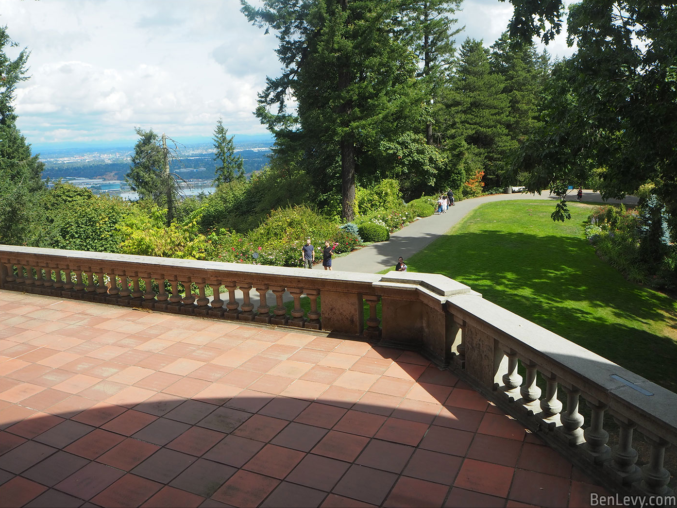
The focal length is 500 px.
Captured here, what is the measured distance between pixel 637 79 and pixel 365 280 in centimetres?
625

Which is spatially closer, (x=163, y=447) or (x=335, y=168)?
(x=163, y=447)

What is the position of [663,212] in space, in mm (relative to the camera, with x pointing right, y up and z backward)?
(8358, 1056, -12881)

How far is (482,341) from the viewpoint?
4.50m

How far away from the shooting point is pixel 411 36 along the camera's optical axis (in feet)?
109

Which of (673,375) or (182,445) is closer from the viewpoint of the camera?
(182,445)

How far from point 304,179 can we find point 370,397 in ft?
96.6

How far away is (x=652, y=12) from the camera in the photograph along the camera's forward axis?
9.85 m

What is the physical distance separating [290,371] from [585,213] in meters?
30.3

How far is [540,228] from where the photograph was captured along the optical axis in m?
26.1

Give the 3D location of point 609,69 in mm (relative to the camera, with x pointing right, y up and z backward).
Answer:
(5142, 3503, -9496)

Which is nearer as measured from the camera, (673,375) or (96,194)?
(673,375)

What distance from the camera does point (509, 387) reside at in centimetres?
422

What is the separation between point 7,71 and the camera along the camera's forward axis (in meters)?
31.8

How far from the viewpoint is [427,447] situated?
366cm

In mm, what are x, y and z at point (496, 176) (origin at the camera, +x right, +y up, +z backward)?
(15616, 7703, -49491)

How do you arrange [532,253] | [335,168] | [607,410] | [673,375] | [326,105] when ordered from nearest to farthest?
[607,410], [673,375], [532,253], [326,105], [335,168]

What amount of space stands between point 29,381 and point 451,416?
9.95 feet

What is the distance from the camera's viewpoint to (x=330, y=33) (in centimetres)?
2360

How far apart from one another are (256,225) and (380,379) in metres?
25.7

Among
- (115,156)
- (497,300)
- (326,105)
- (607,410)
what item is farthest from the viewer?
(115,156)

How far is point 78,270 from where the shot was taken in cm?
736

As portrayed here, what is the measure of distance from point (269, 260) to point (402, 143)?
22.3 metres
